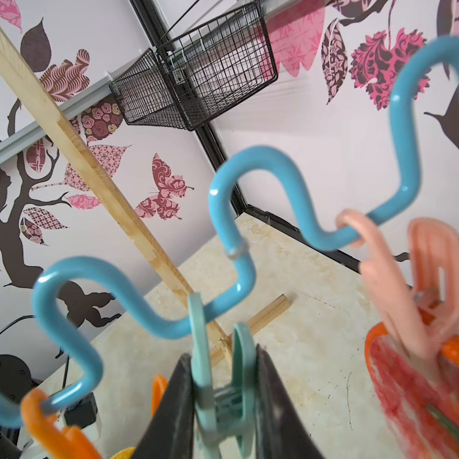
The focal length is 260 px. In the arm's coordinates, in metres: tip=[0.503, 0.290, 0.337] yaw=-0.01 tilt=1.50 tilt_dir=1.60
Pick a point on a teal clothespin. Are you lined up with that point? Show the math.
Teal clothespin: at (221, 397)
Going straight down, the gripper lands at: (223, 367)
Offset right in the image ≈ -0.001 m
Offset up in the image ≈ -0.010 m
Image right, in the arm's axes = (cos(yaw), sin(yaw)) = (cos(-0.01), sin(-0.01)) = (1.000, -0.010)
Image up, in the arm's axes = (-sin(yaw), cos(yaw)) = (0.010, 1.000)
Move = offset right × image right + offset up × image up = -0.001 × (1.000, -0.010) + (-0.010) × (0.010, 1.000) = (-0.001, -0.010) m
New position = tip + move = (0.503, 0.290) + (-0.001, -0.010) = (0.502, 0.280) m
Distance to move = √((-0.001)² + (-0.010)²) = 0.010 m
Lined up (within 0.02 m)? 0.010 < 0.02, so yes
